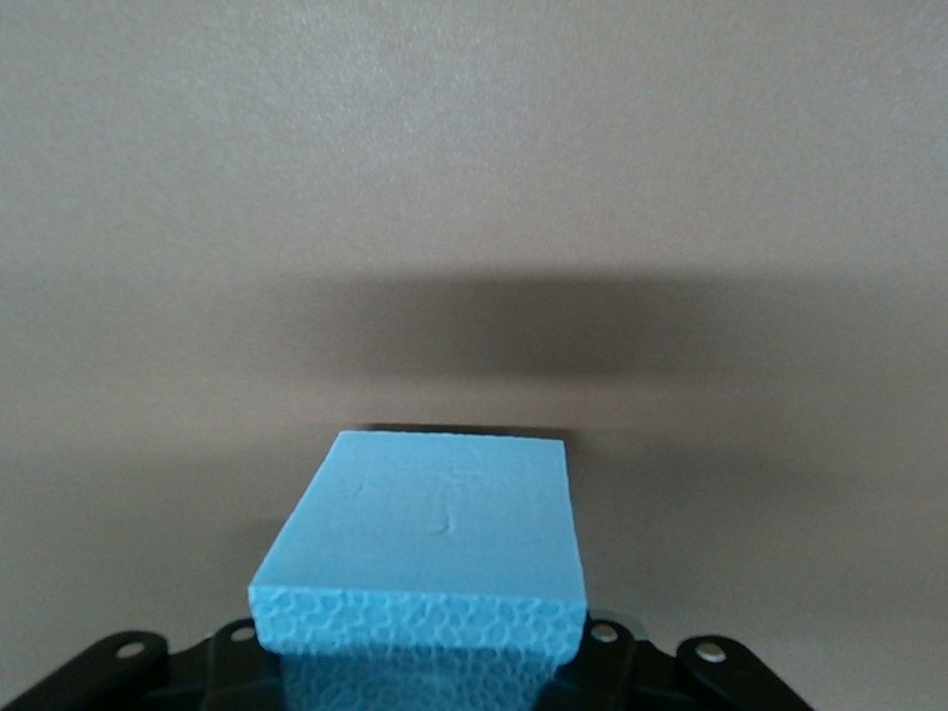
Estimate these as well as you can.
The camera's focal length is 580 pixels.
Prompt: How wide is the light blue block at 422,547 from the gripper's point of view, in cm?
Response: Around 5.9cm.

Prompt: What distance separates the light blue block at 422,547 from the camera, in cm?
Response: Around 11.2cm.

